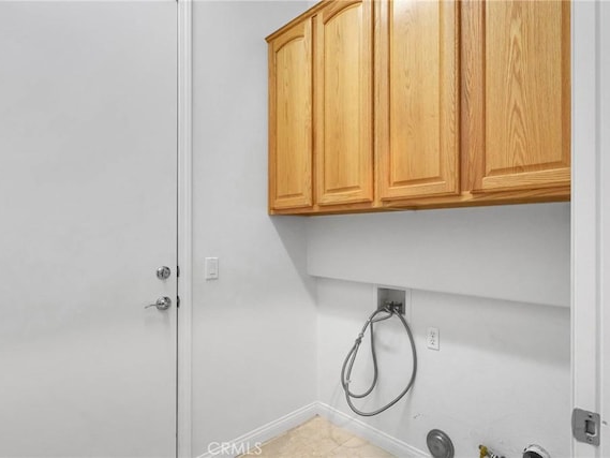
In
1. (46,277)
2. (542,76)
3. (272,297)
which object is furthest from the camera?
(272,297)

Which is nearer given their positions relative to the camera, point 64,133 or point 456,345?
point 64,133

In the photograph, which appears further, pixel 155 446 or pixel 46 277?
pixel 155 446

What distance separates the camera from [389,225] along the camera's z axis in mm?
1852

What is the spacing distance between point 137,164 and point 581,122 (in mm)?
1526

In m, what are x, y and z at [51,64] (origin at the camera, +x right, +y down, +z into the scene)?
(-0.97, -0.63, 1.32)

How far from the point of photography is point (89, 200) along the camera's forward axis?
1.41 metres

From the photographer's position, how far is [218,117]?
71.1 inches

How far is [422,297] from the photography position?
1799mm

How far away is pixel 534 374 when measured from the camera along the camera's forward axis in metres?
1.46

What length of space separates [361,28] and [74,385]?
1922mm

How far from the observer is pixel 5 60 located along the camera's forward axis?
122cm

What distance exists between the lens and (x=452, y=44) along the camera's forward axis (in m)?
1.28

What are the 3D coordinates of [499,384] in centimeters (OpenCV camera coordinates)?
(84, 68, 156)

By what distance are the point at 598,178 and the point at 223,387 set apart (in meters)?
1.77

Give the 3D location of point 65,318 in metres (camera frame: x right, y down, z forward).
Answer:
(-0.94, 0.35, 1.36)

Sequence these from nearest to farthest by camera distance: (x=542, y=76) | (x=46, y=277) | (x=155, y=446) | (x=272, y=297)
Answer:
(x=542, y=76) → (x=46, y=277) → (x=155, y=446) → (x=272, y=297)

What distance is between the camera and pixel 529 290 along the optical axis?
4.63ft

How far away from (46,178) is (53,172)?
3 centimetres

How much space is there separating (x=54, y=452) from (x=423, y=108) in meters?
1.96

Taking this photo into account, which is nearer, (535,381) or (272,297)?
(535,381)

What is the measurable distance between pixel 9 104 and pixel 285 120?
119 cm

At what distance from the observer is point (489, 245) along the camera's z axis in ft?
4.99
